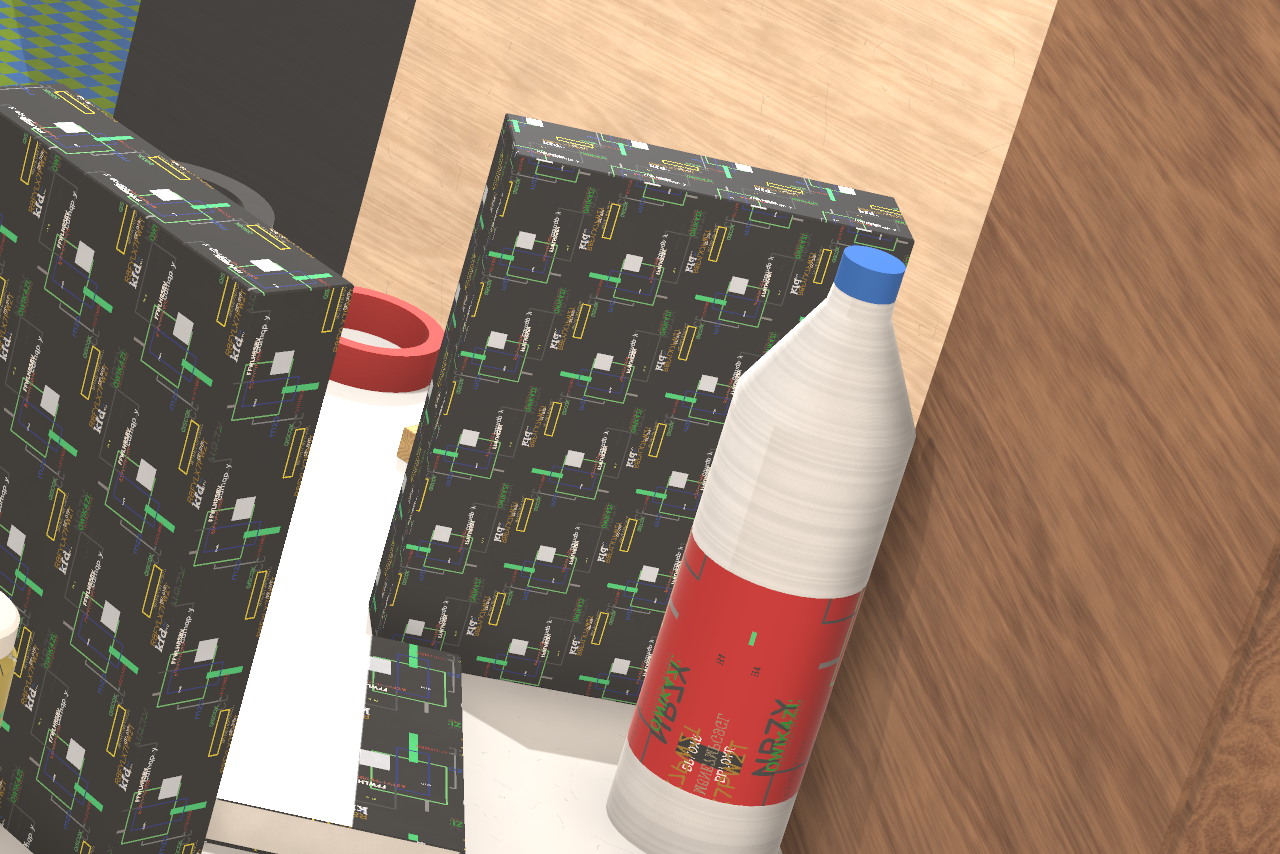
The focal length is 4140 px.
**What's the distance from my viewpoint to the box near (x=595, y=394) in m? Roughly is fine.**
2.1

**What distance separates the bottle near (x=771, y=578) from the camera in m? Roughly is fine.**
1.9

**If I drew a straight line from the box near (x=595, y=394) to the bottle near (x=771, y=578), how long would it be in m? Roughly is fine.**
0.2

